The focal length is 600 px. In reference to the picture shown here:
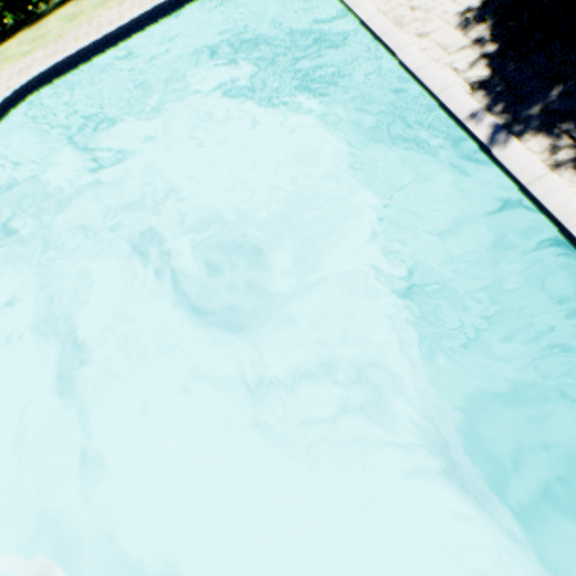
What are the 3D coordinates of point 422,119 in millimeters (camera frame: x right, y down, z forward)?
(2413, -3004, 10406)

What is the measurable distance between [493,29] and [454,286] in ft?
12.6

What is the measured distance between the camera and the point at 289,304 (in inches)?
411

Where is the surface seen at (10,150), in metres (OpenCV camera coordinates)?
(-7.61, -3.91, 18.05)

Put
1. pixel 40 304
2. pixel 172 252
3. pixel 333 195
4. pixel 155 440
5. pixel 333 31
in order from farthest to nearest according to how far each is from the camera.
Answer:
pixel 333 31 → pixel 40 304 → pixel 172 252 → pixel 333 195 → pixel 155 440

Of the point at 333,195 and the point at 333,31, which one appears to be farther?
the point at 333,31

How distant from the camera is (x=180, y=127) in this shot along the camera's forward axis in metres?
18.9

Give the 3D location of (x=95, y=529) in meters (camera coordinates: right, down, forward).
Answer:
(-2.65, 3.41, 9.21)

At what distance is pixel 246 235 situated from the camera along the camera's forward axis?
12.7 metres

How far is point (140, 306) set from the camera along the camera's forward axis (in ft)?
42.0

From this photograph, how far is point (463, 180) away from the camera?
31.5 ft

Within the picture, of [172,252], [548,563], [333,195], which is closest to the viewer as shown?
[548,563]

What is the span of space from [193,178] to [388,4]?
7.08 meters

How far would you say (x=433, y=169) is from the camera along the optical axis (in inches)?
435

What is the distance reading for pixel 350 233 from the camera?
1097 cm

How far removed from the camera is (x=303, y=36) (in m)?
18.0

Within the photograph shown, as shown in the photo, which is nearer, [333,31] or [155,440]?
[155,440]

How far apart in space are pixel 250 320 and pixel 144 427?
2.39m

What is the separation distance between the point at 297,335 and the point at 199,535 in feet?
10.5

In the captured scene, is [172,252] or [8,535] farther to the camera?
[172,252]

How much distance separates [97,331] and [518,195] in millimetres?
9169

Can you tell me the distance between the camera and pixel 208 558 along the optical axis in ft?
25.8

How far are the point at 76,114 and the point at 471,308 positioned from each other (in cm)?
1490
